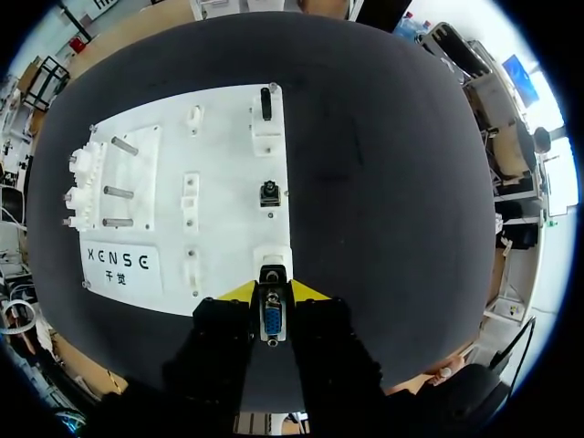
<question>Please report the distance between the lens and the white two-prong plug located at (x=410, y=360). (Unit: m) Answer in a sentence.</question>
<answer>I can't tell, because I don't see any white two-prong plug.</answer>
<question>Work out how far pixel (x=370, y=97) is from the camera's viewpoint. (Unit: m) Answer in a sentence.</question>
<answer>Along the camera's viewing axis, pixel (x=370, y=97) is 0.203 m out.</answer>
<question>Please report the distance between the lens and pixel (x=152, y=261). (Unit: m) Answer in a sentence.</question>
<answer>Pixel (x=152, y=261) has a depth from the camera of 0.167 m.</answer>
